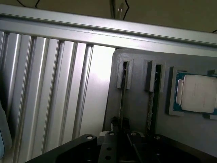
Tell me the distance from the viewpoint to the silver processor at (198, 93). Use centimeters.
The camera is separated from the silver processor at (198, 93) by 15.3 centimeters.
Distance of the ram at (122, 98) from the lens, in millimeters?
Along the camera's viewing axis, the ram at (122, 98) is 168 millimeters out.
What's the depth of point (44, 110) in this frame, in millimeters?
The depth of point (44, 110) is 185 millimeters.
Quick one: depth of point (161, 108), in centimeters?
Relative to the camera, point (161, 108) sits at a depth of 16.8 centimeters.
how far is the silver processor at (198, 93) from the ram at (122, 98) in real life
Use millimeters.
A string stretched from the ram at (122, 98) to the silver processor at (198, 93) would measure 89 millimeters.
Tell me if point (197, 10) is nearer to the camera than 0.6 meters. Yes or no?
No.
